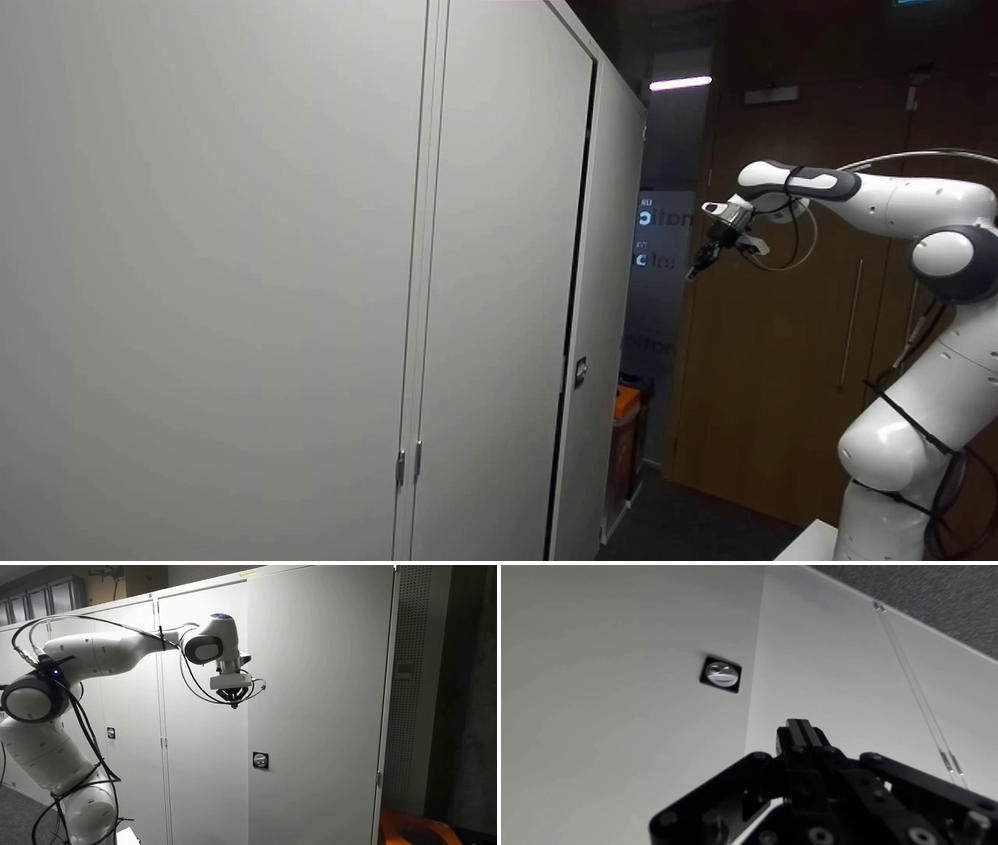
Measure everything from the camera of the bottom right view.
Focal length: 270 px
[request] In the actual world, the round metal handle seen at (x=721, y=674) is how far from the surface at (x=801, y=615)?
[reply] Around 475 mm.
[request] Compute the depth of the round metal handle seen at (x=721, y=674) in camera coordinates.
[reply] Around 626 mm.
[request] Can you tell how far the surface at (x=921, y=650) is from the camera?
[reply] Around 1127 mm.
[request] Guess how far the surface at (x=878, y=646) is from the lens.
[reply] Around 1024 mm.
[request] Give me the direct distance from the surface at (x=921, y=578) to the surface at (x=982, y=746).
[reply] Around 730 mm.
